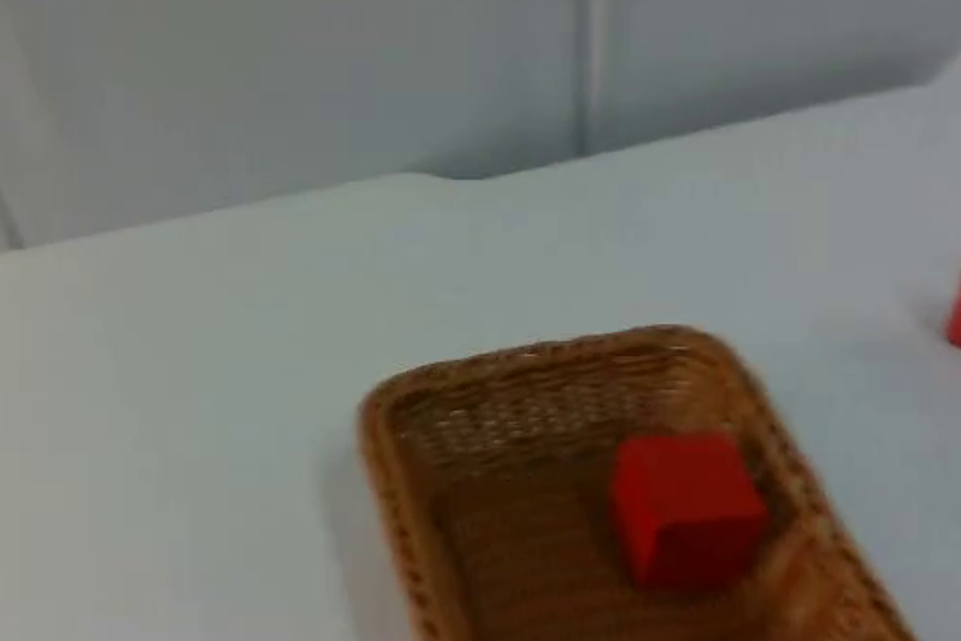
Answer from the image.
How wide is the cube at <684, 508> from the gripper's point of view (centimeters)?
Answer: 6.9 cm.
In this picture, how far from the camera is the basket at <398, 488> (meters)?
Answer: 0.518 m.
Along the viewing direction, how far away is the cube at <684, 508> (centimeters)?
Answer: 49.7 cm.
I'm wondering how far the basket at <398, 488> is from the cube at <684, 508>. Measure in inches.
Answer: 4.9 in.
